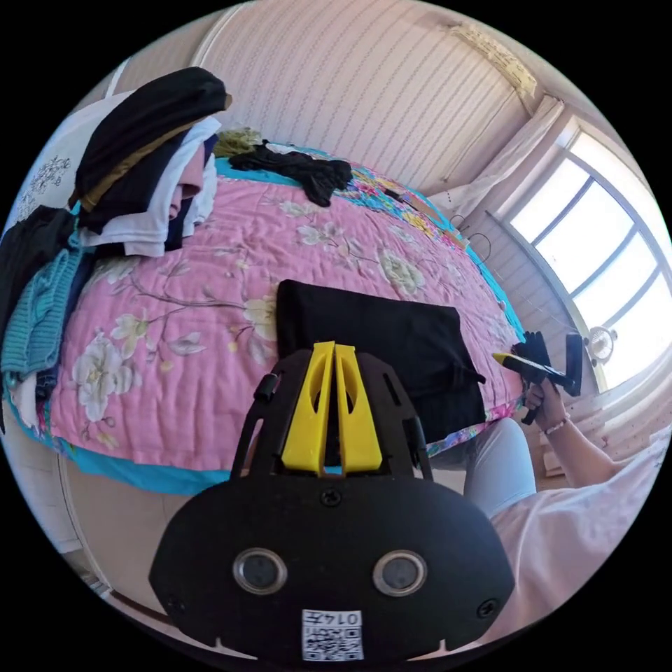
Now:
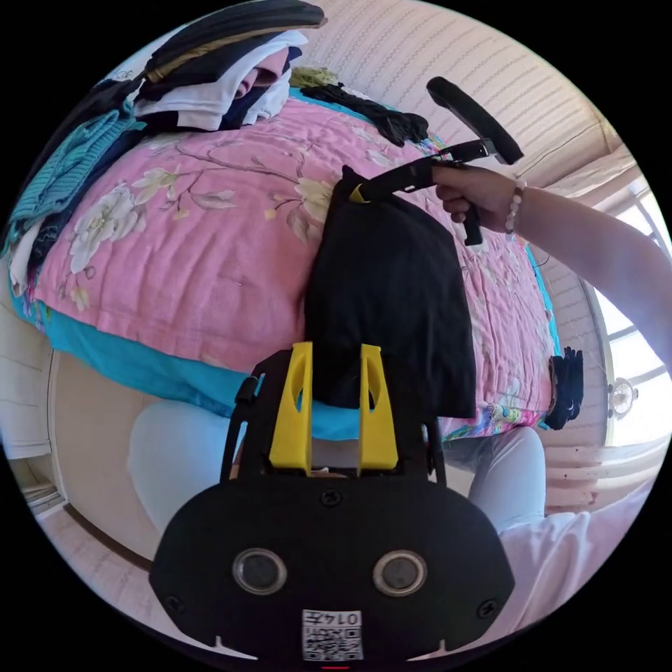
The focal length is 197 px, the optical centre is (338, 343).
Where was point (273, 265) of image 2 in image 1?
[249, 394]
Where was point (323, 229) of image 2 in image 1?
[277, 347]
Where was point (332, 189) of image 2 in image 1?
[275, 299]
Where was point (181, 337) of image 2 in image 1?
[204, 458]
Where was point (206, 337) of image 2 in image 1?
[222, 454]
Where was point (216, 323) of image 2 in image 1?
[225, 444]
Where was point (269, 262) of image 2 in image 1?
[245, 392]
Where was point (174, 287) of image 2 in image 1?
[187, 427]
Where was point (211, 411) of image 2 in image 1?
hidden
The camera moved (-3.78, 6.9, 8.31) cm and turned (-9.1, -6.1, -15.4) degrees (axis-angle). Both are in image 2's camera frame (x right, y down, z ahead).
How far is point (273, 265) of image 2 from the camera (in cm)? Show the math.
In image 1: (249, 394)
Lens distortion: too large to triangulate
Depth ~ 16.8 cm
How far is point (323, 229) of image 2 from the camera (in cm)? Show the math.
In image 1: (277, 347)
Lens distortion: too large to triangulate
Depth ~ 19.5 cm
